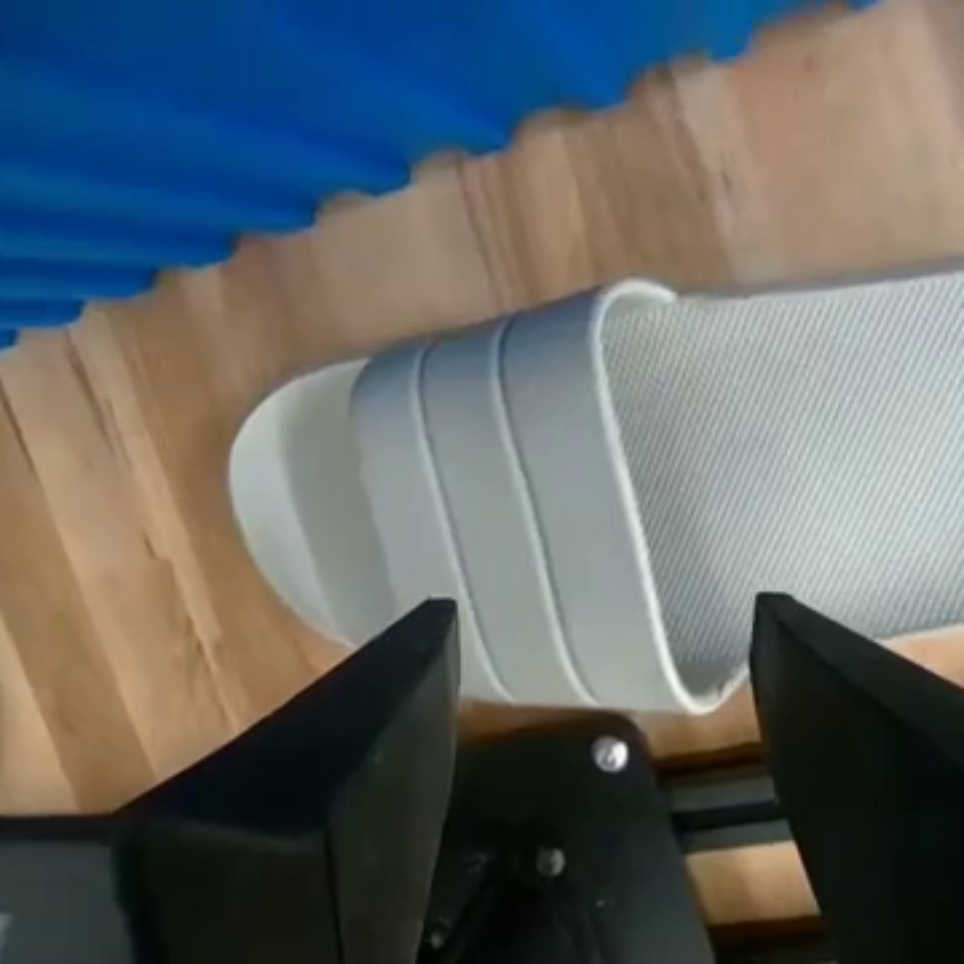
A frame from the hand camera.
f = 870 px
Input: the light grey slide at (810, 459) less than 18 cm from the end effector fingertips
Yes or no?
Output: Yes.
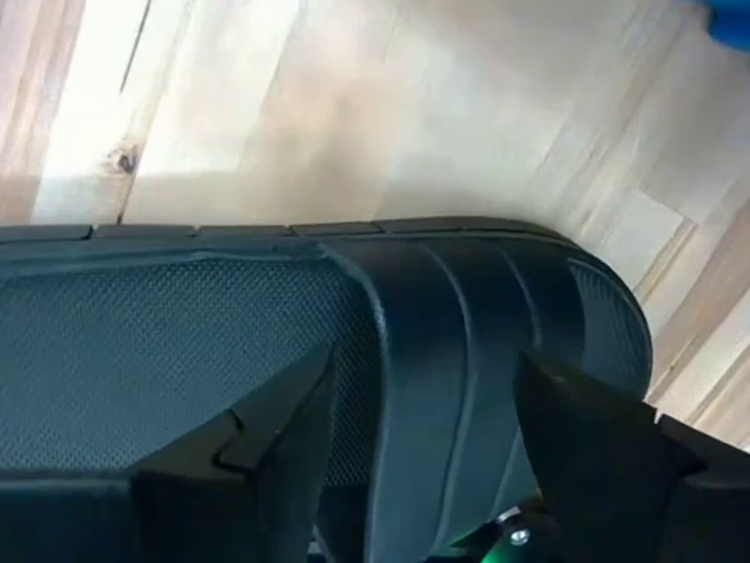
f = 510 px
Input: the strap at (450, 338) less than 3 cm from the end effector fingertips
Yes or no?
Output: Yes.
